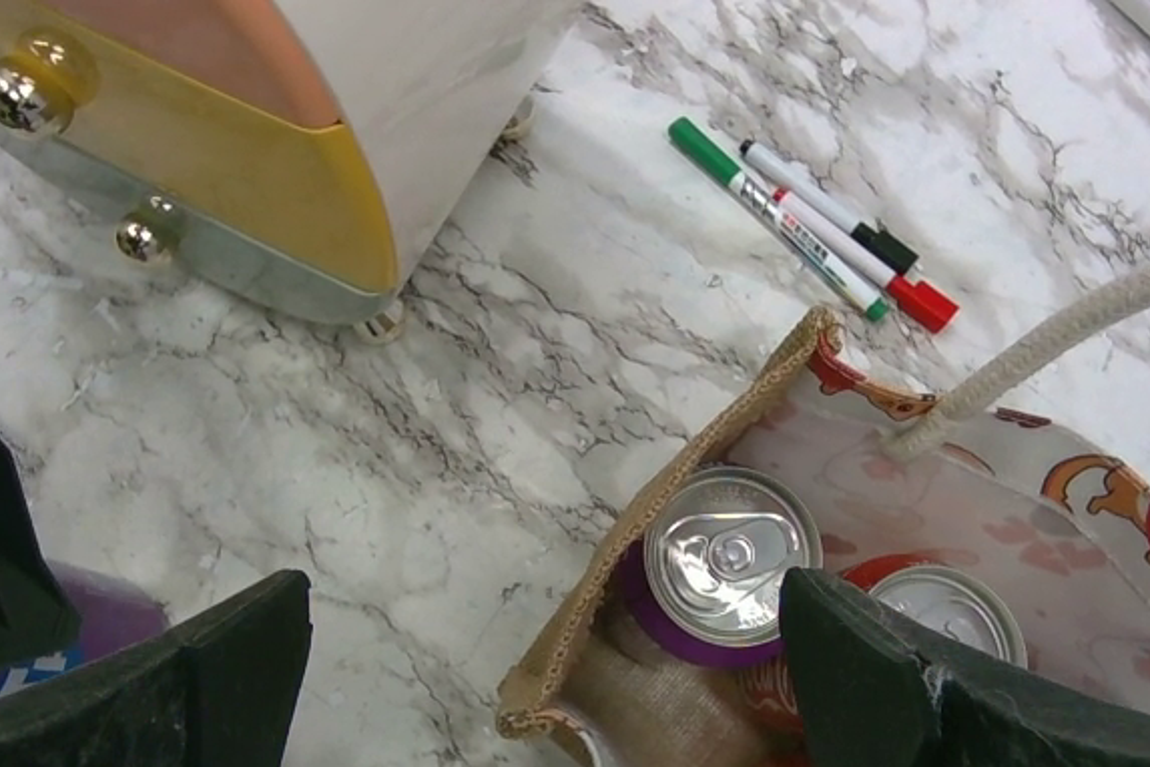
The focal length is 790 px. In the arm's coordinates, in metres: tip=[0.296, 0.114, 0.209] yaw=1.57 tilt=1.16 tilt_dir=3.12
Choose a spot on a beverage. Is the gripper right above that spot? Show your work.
Beverage: at (701, 581)
Spot straight below the gripper: (536, 652)
Offset right in the image: about 0.046 m
Offset up in the image: about 0.012 m
Image right, in the arm's axes = (cos(yaw), sin(yaw)) = (cos(1.57), sin(1.57)) = (0.001, 1.000)
Image up, in the arm's axes = (-sin(yaw), cos(yaw)) = (-1.000, 0.001)
Move = offset right * image right + offset up * image up = 0.046 * (0.001, 1.000) + 0.012 * (-1.000, 0.001) = (-0.012, 0.046) m
Goal = tip + move = (0.296, 0.114) + (-0.012, 0.046) = (0.284, 0.160) m
Length of the move = sqrt((-0.012)^2 + 0.046^2) = 0.048 m
Lined up (within 0.02 m)? 0.048 >= 0.02, so no
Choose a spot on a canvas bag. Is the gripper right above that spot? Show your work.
Canvas bag: at (1008, 496)
Spot straight below the gripper: (536, 652)
Offset right in the image: about 0.137 m
Offset up in the image: about 0.035 m
Image right, in the arm's axes = (cos(yaw), sin(yaw)) = (cos(1.57), sin(1.57)) = (0.001, 1.000)
Image up, in the arm's axes = (-sin(yaw), cos(yaw)) = (-1.000, 0.001)
Move = offset right * image right + offset up * image up = 0.137 * (0.001, 1.000) + 0.035 * (-1.000, 0.001) = (-0.035, 0.137) m
Goal = tip + move = (0.296, 0.114) + (-0.035, 0.137) = (0.261, 0.251) m
Length of the move = sqrt((-0.035)^2 + 0.137^2) = 0.141 m
Lined up (within 0.02 m)? 0.141 >= 0.02, so no
